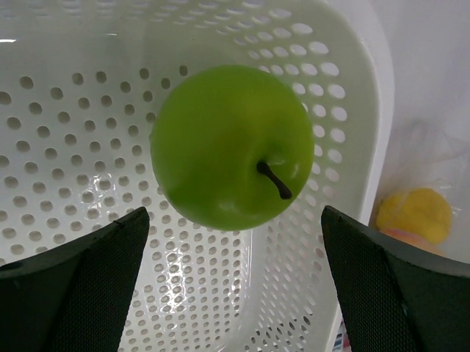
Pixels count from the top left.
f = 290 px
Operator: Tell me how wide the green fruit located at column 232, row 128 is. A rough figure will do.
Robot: 74 mm
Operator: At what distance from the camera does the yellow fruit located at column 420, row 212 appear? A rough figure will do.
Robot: 273 mm
